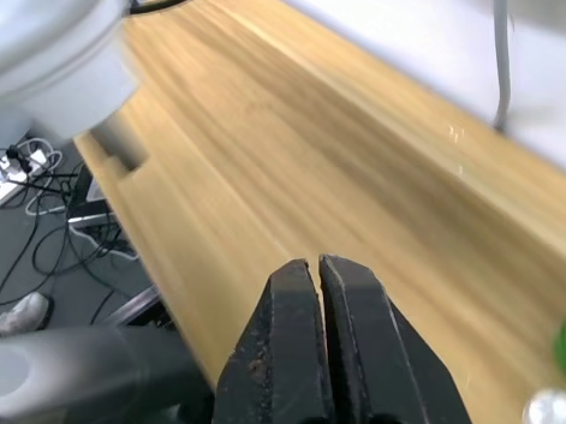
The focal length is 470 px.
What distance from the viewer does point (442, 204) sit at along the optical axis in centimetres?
36.0

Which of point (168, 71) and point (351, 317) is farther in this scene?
point (168, 71)

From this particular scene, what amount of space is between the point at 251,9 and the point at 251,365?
581 mm

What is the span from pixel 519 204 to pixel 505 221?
0.061ft

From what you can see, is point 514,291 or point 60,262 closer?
point 514,291

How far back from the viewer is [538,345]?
28.8 centimetres

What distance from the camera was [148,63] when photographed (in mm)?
567

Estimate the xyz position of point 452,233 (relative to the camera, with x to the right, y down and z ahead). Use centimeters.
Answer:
(12.4, 1.6, 34.5)

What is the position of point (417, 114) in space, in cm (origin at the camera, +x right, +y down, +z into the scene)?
(11.9, -8.6, 41.7)

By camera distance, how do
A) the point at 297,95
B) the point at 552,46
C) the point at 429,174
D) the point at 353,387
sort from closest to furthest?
the point at 353,387
the point at 552,46
the point at 429,174
the point at 297,95

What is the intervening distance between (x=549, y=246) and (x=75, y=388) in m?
0.406

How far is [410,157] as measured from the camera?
0.393m

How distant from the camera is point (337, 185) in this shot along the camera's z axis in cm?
39.4

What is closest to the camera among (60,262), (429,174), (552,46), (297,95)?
(552,46)

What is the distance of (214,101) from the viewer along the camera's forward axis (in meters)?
0.496

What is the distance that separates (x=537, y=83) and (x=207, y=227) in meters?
0.273

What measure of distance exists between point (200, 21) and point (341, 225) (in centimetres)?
36.8

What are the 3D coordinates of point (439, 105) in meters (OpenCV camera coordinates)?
(0.138, -0.094, 0.418)

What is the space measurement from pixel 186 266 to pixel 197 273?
0.013 metres

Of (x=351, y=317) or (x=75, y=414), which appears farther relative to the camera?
(x=75, y=414)

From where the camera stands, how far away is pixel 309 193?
0.396m

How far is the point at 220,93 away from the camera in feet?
1.643

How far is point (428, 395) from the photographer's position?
0.063 meters
